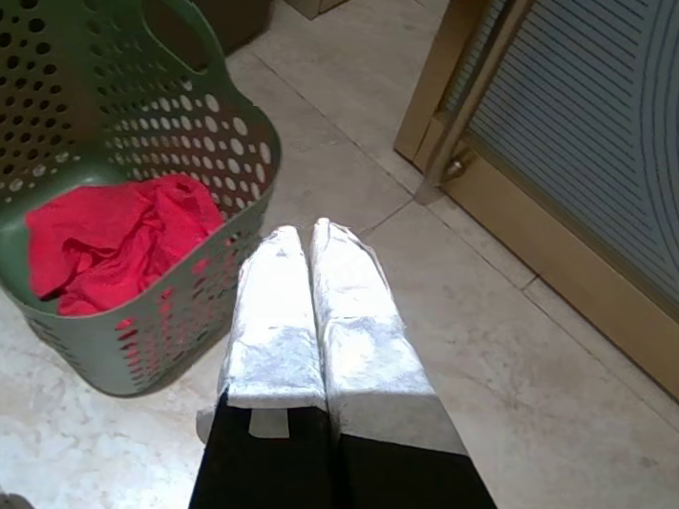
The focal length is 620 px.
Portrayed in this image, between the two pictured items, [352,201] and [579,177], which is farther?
[352,201]

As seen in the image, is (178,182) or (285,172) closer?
(178,182)

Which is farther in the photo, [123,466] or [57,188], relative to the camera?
[57,188]

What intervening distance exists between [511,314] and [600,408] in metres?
0.153

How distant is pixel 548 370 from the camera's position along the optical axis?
815mm

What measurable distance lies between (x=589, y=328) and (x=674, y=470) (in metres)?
0.191

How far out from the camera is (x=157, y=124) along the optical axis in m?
0.689

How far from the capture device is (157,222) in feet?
2.376

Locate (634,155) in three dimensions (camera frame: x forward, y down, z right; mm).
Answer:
(677, -101, 299)

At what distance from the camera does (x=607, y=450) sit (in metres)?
0.774

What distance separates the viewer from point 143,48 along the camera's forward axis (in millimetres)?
610

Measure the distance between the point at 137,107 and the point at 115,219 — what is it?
138 mm

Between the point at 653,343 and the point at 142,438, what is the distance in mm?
621

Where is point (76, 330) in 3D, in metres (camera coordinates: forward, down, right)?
(0.451, 0.059, -0.203)

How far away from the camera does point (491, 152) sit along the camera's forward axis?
2.720 ft

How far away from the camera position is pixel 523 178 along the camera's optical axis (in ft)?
2.667

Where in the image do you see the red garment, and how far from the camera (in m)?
(119, 238), 0.696 m

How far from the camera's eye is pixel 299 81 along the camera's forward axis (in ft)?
3.277
